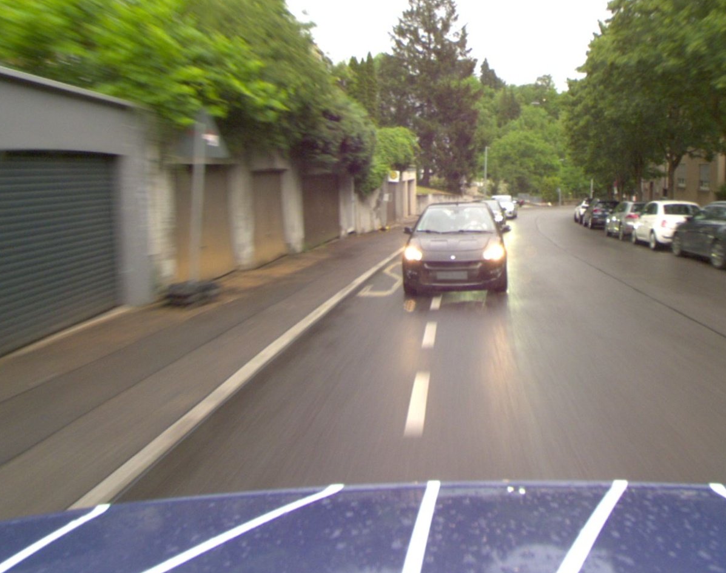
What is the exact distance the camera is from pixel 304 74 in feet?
36.1

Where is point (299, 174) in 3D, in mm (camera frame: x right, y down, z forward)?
(-1566, -2965, 14467)

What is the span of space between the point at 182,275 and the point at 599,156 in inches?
1225

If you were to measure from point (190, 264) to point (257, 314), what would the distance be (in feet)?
3.81

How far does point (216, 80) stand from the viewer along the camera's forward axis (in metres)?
8.39

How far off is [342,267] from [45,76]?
700cm

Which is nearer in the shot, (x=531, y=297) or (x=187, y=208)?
(x=531, y=297)

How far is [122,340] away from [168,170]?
244 cm

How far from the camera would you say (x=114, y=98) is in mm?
7468

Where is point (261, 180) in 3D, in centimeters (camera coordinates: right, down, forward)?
(-219, -241, 1255)

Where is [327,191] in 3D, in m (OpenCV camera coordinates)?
(-1.01, -2.92, 16.87)

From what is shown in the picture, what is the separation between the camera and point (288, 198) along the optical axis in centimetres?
1385

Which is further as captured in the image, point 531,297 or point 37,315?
point 531,297

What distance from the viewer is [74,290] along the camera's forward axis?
274 inches

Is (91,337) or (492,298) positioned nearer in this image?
(91,337)

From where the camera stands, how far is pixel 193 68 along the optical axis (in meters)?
8.62

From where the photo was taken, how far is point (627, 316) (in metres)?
7.12

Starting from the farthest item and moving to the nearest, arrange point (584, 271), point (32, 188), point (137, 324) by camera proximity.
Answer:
point (584, 271), point (137, 324), point (32, 188)

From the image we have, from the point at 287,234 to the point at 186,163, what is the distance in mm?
6025

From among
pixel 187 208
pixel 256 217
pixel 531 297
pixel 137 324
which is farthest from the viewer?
pixel 256 217

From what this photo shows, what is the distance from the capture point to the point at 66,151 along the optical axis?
21.0ft

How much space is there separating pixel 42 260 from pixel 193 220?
6.75 feet

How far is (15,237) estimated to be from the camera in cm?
604
